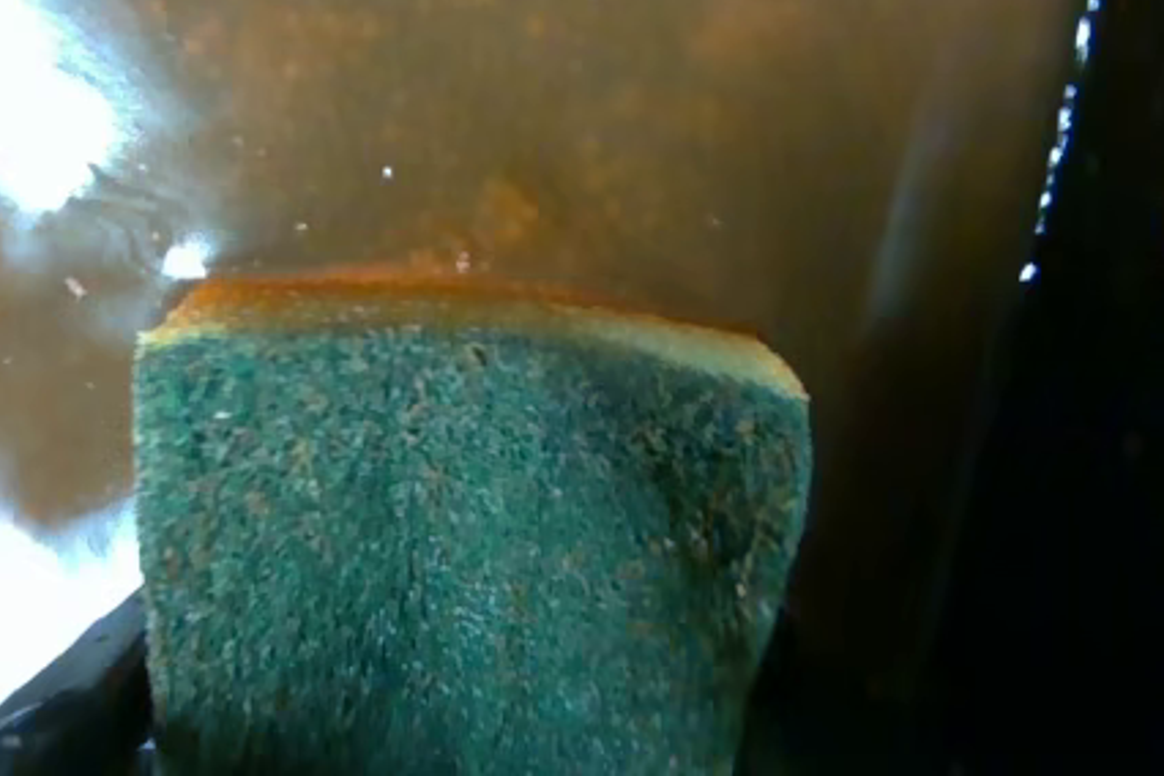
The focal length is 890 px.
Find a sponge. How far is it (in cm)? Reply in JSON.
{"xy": [465, 531], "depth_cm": 6.7}
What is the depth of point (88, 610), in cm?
9.7
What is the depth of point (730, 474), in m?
0.07
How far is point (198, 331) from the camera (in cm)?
6.5
